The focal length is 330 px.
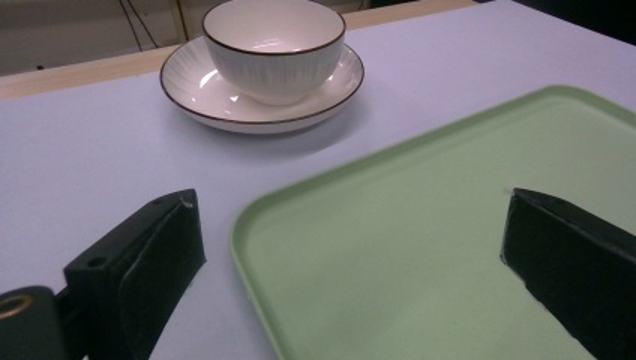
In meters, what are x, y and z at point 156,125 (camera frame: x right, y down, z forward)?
(-0.135, -0.046, 0.273)

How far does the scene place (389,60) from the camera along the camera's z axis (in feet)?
1.225

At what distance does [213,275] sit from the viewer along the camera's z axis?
184mm

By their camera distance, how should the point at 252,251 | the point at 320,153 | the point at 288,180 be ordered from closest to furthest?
1. the point at 252,251
2. the point at 288,180
3. the point at 320,153

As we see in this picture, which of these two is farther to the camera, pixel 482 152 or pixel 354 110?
pixel 354 110

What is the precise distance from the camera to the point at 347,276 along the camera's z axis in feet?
0.603

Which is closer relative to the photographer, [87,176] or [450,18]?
[87,176]

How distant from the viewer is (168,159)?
24.5 cm

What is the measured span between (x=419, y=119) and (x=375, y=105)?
0.139 feet

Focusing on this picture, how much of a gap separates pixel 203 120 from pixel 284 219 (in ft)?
0.334

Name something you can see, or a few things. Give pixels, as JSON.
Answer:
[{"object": "bowl", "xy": [273, 45]}]

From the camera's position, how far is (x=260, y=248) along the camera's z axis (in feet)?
0.633

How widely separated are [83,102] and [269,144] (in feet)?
0.589

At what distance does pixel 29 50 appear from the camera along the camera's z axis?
1069 mm

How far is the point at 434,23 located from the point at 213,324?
47.6 cm

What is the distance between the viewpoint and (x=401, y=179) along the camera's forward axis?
24.0 cm

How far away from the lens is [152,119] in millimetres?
278

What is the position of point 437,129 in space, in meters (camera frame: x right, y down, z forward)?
(0.100, -0.041, 0.268)
